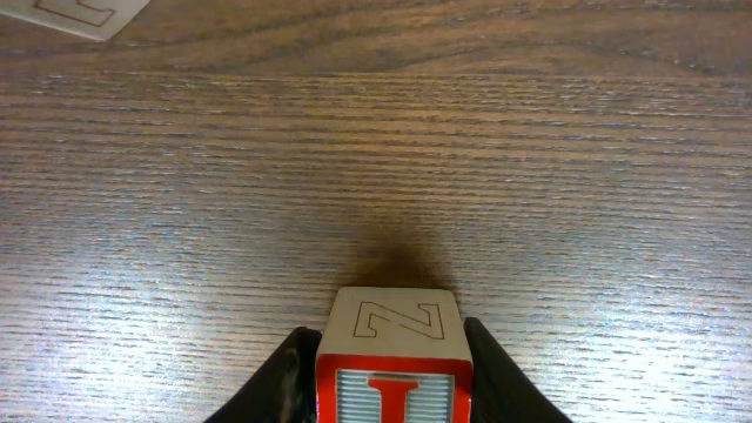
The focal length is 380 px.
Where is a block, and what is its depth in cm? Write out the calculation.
Location: (393, 356)
Edges: (317, 354), (470, 354)
Apparent span = 470 - 317 = 153 px
Actual span ≈ 3.0 cm
Depth = focal length * actual span / apparent span = 380 * 3.0 / 153 = 7.5 cm
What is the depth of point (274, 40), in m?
0.090
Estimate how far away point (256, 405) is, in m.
0.060
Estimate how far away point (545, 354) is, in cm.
10.3
